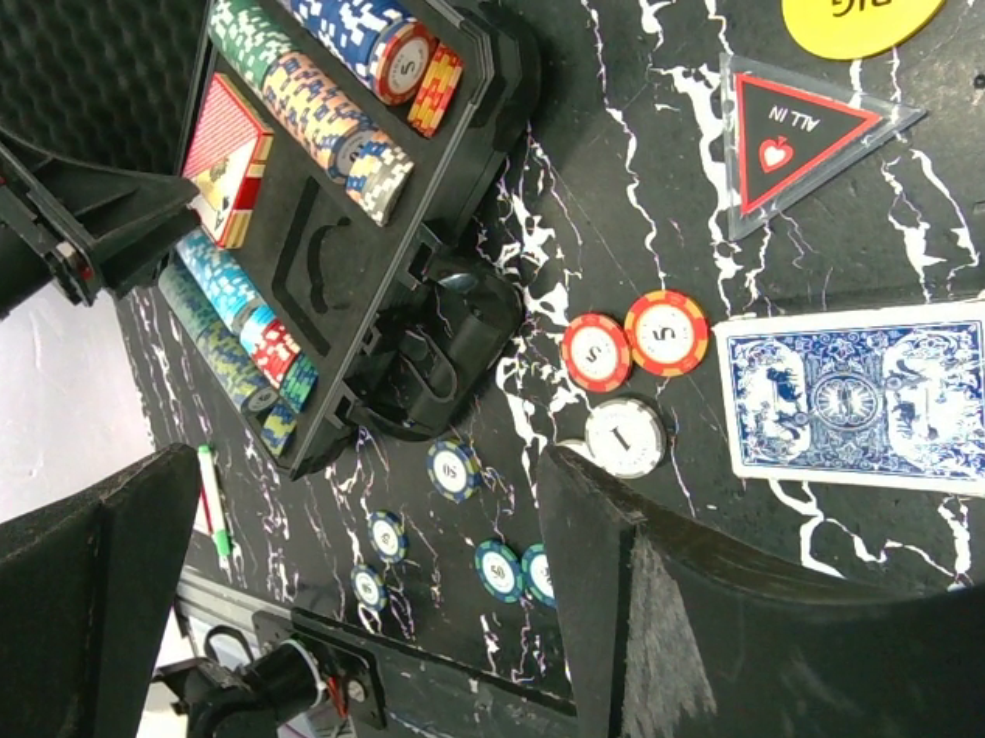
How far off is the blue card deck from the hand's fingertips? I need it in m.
0.197 meters
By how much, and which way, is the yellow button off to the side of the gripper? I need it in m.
Right by 0.164 meters
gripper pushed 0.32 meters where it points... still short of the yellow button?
No
